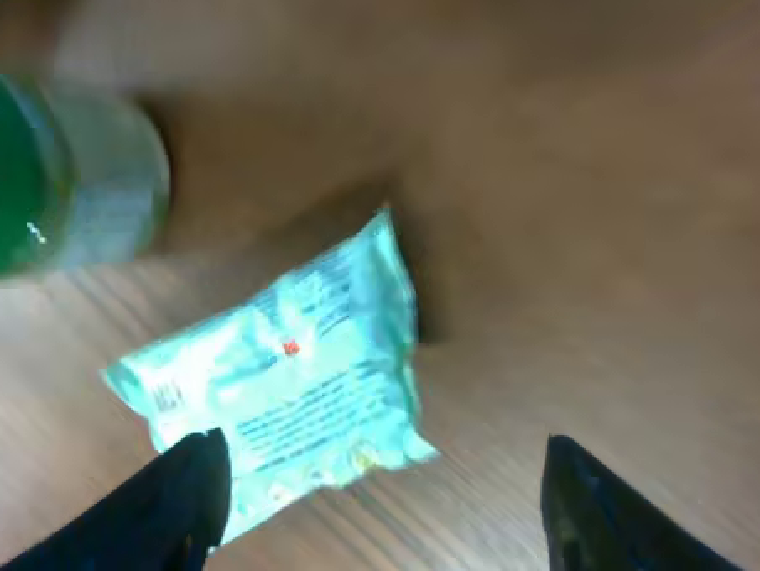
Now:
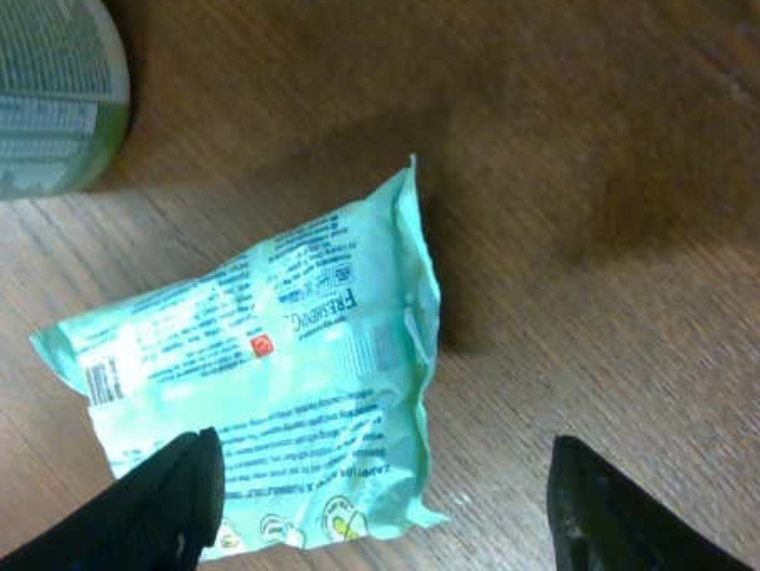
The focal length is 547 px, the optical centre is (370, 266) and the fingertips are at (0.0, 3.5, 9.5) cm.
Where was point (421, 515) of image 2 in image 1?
[416, 445]
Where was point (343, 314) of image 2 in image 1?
[346, 314]
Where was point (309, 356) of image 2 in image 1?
[327, 348]
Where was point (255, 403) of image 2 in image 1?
[290, 389]
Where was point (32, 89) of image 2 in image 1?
[116, 184]
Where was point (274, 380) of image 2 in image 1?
[302, 369]
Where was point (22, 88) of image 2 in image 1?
[110, 183]
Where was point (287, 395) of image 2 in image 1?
[314, 378]
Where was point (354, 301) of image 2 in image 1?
[354, 305]
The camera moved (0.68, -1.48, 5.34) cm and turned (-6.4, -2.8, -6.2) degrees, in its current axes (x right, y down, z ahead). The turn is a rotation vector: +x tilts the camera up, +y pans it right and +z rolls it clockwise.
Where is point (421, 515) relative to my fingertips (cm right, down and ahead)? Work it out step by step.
Match in image 1: (416, 445)
Lens distortion: small
With the camera's turn undone = (416, 445) rotated by (6.4, 2.8, 6.2) degrees = (425, 385)
Parallax in y = 385 - 515 = -130 px
Pixels from centre = 385 - 266 = 119 px
Depth = (focal length * move down - pixels from centre * move ahead) / parallax = (547 * (-1.48) - 119 * 5.34) / (-130) = (-809.56 - 635.46) / (-130) = -1445.02 / (-130) = 11.1 cm
Right of the camera = (x - centre x) * depth / focal length = (421 - 370) * 11.1 / 547 = 1.0 cm
Down from the camera = (y - centre y) * depth / focal length = (515 - 266) * 11.1 / 547 = 5.1 cm
Offset = (right, down, depth) - fingertips = (1.0, 5.1, 11.1) - (0.0, 3.5, 9.5) = (1.0, 1.6, 1.6) cm
Between the fingers? no
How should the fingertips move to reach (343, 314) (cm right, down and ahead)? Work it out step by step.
Match in image 1: (346, 314)
Lens distortion: small
With the camera's turn undone = (346, 314) rotated by (6.4, 2.8, 6.2) degrees = (371, 251)
Parallax in y = 251 - 314 = -63 px
Pixels from centre = 251 - 266 = -15 px
Depth = (focal length * move down - pixels from centre * move ahead) / parallax = (547 * (-1.48) - (-15) * 5.34) / (-63) = (-809.56 - (-80.1)) / (-63) = -729.46 / (-63) = 11.6 cm
Right of the camera = (x - centre x) * depth / focal length = (343 - 370) * 11.6 / 547 = -0.6 cm
Down from the camera = (y - centre y) * depth / focal length = (314 - 266) * 11.6 / 547 = 1.0 cm
Offset = (right, down, depth) - fingertips = (-0.6, 1.0, 11.6) - (0.0, 3.5, 9.5) = (-0.6, -2.5, 2.1) cm
Between the fingers? no
